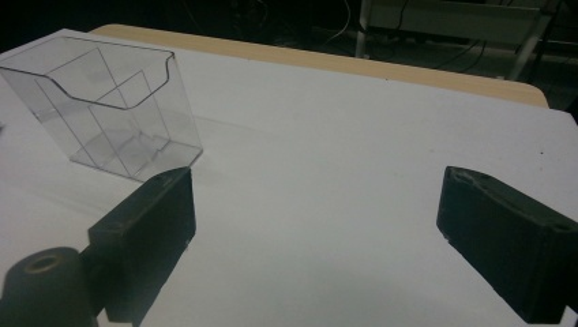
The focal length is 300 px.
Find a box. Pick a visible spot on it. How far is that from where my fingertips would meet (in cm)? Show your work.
Where the fingertips would meet: pixel (311, 180), depth ≈ 11.2 cm
Box: pixel (108, 108), depth ≈ 20.3 cm
Forward = object depth - fingertip depth = 20.3 - 11.2 = 9.1 cm
Right of the fingertips ≈ -13.3 cm
Down from the fingertips ≈ -4.4 cm
Straight-line distance = √(forward² + right² + down²) = √(9.1² + (-13.3)² + (-4.4)²) = 16.7 cm
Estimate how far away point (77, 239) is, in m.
0.23
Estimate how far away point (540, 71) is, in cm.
153.9
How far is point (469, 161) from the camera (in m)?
0.27
